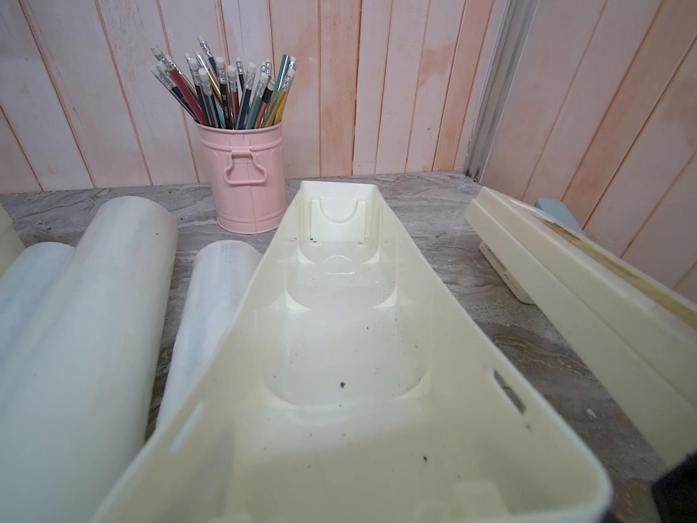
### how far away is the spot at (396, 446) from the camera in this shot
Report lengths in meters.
0.172m

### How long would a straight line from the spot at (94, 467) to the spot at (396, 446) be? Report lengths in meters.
0.145m

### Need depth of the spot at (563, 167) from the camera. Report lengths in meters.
0.473m

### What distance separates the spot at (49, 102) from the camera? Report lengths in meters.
0.410m

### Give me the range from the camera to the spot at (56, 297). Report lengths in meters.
0.184m

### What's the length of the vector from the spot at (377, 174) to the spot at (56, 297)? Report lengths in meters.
0.456m

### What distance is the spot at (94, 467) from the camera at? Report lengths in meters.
0.126m

